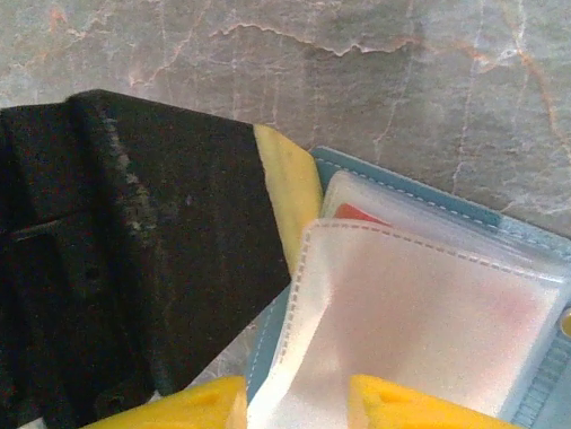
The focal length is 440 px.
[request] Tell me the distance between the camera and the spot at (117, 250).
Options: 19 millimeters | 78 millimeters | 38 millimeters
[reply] 78 millimeters
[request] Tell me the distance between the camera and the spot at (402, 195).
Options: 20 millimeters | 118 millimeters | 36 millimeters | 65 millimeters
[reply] 118 millimeters
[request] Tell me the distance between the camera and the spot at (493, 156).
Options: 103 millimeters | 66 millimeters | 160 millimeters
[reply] 103 millimeters
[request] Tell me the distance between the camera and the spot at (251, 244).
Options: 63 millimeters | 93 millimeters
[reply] 93 millimeters
